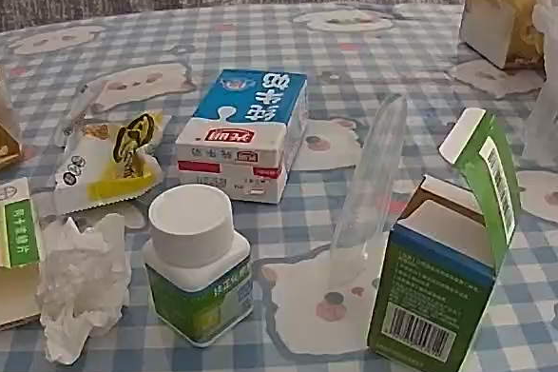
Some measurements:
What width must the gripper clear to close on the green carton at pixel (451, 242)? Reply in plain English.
The width across the green carton at pixel (451, 242) works out to 45 millimetres.

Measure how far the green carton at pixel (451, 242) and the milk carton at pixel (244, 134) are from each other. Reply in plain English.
A string stretched from the green carton at pixel (451, 242) to the milk carton at pixel (244, 134) would measure 172 millimetres.

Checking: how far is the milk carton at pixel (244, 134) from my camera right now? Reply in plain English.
In camera coordinates, the milk carton at pixel (244, 134) has a depth of 352 millimetres.

